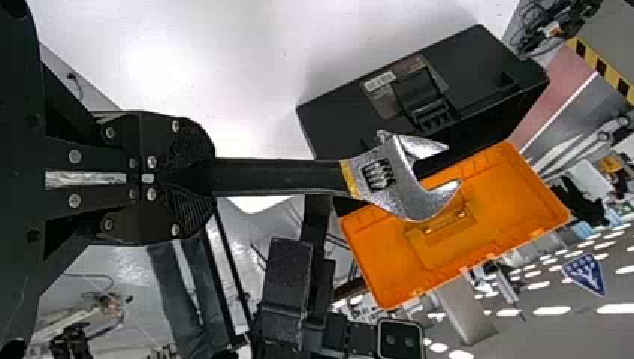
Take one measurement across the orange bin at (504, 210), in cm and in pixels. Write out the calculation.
Physical size ≈ 36.1 cm
Edges: (360, 266), (540, 180)
Size in the image = √((540 - 360)² + (266 - 180)²) = 199 px
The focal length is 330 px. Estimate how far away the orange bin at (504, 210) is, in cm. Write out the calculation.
Distance from the camera = focal length · physical size / size in the image = 330 · 36.1 / 199 = 59.9 cm
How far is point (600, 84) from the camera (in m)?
3.362
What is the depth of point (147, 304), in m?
2.880
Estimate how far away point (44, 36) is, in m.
0.289
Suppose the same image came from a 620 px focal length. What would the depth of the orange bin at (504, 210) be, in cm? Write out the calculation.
Distance from the camera = focal length · physical size / size in the image = 620 · 36.1 / 199 = 112.5 cm
